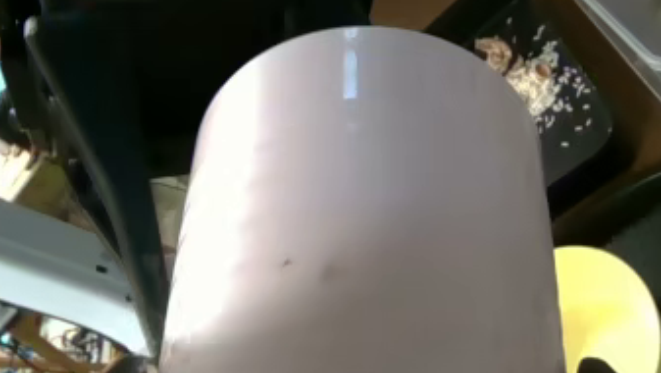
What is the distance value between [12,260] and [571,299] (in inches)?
13.74

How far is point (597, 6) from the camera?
0.392 m

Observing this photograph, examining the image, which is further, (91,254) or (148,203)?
(91,254)

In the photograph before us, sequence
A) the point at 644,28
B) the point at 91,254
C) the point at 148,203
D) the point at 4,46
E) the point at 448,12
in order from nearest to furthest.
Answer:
the point at 148,203 → the point at 4,46 → the point at 91,254 → the point at 644,28 → the point at 448,12

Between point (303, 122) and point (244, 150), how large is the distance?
10 millimetres

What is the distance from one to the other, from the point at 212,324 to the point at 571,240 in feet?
1.314

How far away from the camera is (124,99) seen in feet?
0.470

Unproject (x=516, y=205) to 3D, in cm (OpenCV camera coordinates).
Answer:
(2.7, 0.3, 9.4)

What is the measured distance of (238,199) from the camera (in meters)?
0.092

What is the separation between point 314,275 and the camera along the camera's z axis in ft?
0.264

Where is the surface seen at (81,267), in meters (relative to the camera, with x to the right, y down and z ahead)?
(-0.165, 0.054, 0.427)

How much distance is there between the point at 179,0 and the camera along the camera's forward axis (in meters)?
0.153

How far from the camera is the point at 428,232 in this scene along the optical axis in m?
0.084

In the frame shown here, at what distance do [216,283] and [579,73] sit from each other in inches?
19.30

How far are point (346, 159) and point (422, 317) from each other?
0.078 feet

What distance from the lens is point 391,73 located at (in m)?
0.096

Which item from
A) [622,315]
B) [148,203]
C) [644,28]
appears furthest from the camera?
[644,28]

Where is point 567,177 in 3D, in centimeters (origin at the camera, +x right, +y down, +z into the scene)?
(16.7, -0.6, 44.6)

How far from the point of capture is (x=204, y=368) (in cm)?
8.2

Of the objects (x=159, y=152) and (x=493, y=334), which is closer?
(x=493, y=334)

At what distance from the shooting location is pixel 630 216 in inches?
16.51

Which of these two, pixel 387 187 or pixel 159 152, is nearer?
pixel 387 187

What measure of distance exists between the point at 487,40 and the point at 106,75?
0.535 m
